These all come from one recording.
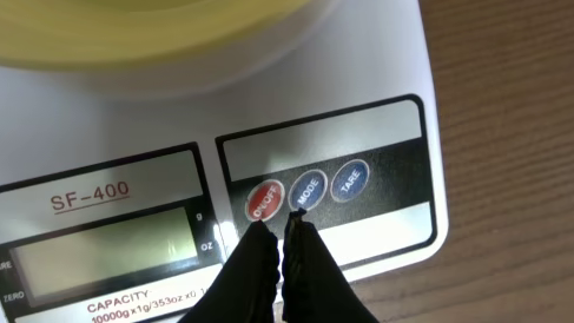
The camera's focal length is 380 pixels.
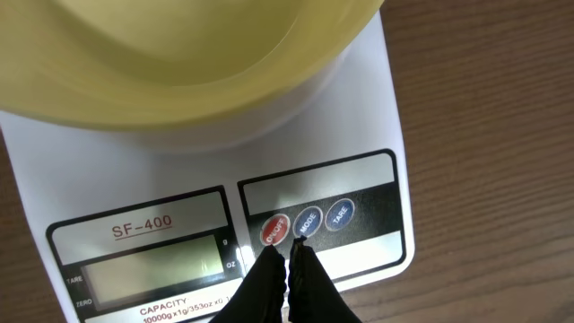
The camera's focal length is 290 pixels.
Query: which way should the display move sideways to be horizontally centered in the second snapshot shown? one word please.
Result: Right
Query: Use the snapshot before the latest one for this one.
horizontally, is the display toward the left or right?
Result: Left
